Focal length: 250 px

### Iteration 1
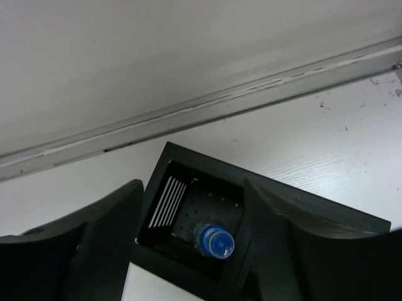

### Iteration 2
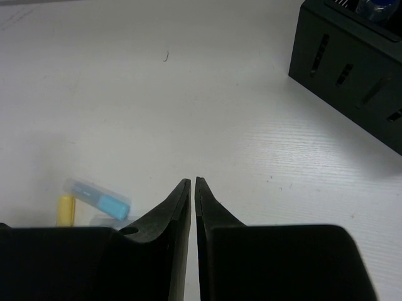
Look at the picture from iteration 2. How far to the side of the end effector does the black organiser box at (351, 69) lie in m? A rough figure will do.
About 0.15 m right.
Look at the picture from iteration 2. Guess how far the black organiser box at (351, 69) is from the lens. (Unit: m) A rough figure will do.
Looks like 0.23 m.
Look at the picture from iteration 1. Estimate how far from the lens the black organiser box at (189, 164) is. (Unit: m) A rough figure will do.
The depth is 0.21 m.
